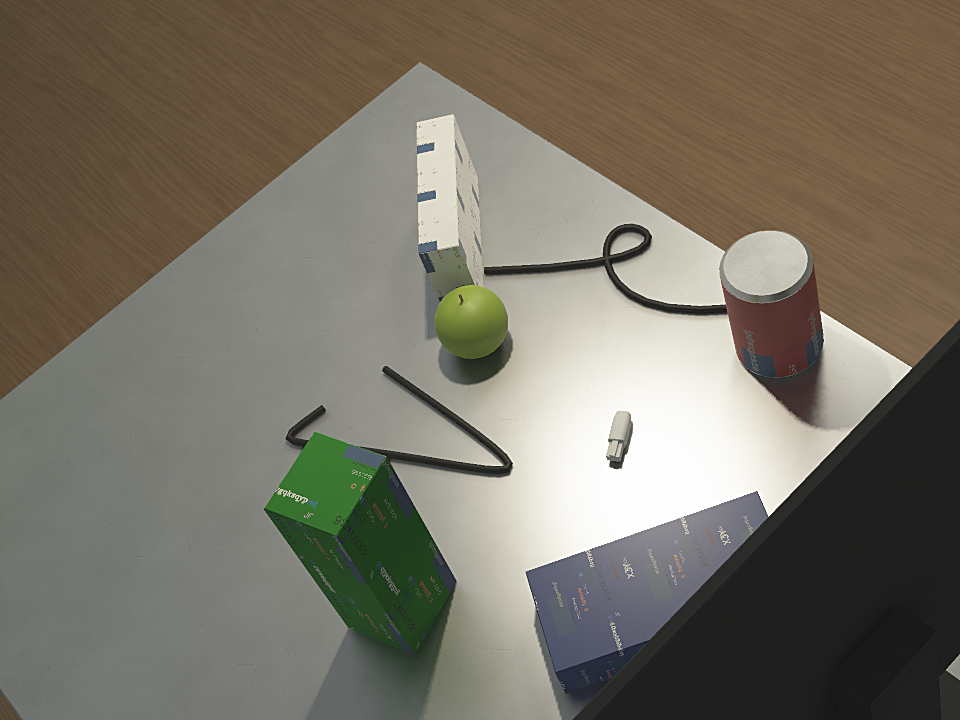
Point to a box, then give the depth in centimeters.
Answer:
(362, 541), 109.6 centimeters

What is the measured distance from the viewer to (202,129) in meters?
2.665

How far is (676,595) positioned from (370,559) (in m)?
0.230

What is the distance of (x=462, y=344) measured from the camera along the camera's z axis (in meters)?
1.335

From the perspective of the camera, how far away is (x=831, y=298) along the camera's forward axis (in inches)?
82.81

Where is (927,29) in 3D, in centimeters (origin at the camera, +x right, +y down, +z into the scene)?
(69.0, -51.0, 235.8)

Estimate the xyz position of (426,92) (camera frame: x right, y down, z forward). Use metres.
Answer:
(-0.056, -0.280, 1.602)

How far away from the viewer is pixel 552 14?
102.60 inches

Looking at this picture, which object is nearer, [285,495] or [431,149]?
[285,495]

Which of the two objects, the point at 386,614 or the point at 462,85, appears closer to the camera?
the point at 386,614

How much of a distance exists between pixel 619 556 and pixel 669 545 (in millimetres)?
39

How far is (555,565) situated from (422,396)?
24.1cm

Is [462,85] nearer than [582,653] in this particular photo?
No

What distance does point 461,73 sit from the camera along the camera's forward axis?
257.7 centimetres

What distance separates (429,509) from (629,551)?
19.7cm

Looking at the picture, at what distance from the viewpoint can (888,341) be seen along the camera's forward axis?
203.8 cm

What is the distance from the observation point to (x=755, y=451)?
1.240m

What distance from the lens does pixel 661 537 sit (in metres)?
1.172
